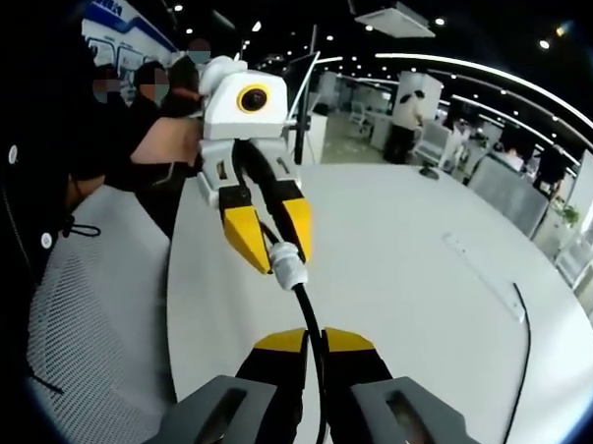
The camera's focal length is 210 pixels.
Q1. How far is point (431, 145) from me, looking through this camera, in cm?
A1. 222.4

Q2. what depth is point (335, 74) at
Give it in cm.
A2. 418.5

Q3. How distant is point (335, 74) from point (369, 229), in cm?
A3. 535.8

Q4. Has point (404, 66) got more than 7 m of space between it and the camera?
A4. no

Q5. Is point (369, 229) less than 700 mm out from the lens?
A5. yes

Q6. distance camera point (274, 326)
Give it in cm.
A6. 23.6

